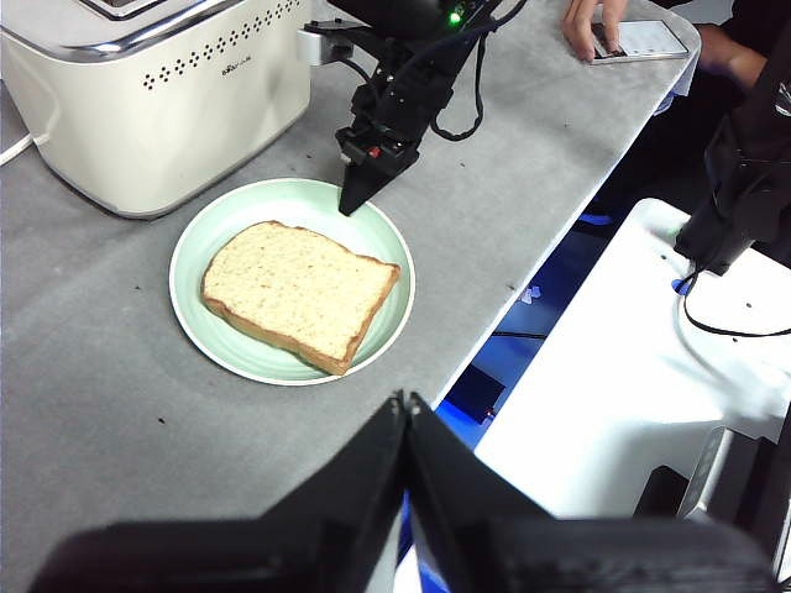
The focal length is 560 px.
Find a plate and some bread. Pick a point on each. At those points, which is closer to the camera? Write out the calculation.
Plate: pixel (298, 203), depth ≈ 51.9 cm
Bread: pixel (289, 287), depth ≈ 46.0 cm
Comparison: 46.0 < 51.9
Answer: bread
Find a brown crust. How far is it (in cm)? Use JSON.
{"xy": [334, 365], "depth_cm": 42.5}
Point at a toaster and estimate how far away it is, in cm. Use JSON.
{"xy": [143, 98], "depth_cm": 39.6}
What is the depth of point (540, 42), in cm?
74.5
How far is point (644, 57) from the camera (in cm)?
75.6
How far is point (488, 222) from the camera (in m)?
0.564
